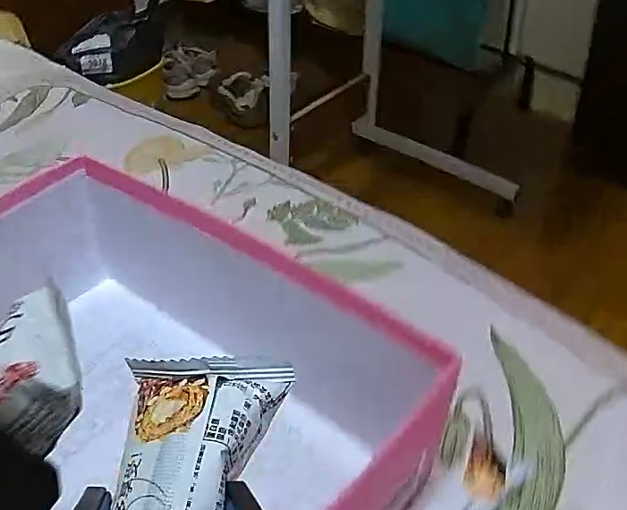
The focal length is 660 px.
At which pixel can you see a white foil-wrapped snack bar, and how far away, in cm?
(181, 502), 12.5 cm

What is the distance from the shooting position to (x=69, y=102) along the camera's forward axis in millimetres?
744

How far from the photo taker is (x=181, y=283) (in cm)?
42.5

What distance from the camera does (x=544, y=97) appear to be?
5.521 feet

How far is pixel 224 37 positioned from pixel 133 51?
697mm

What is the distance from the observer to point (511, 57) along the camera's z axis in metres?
1.544

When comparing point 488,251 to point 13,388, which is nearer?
point 13,388

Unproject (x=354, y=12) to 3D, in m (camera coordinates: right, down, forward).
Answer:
(0.118, -0.577, 1.521)

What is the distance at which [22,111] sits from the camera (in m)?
0.730

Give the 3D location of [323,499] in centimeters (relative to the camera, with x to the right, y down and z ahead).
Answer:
(0.9, 13.4, 35.3)

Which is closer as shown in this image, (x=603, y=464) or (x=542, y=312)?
(x=603, y=464)

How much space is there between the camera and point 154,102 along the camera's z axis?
4.381 ft

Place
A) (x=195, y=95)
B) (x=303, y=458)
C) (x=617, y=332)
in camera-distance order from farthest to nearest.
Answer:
1. (x=195, y=95)
2. (x=617, y=332)
3. (x=303, y=458)

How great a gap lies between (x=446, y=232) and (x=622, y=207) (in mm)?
479

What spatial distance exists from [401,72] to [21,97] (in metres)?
0.975

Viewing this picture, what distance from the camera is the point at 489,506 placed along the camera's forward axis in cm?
35.1

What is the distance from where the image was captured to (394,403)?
330mm

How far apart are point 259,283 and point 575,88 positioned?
1515 mm
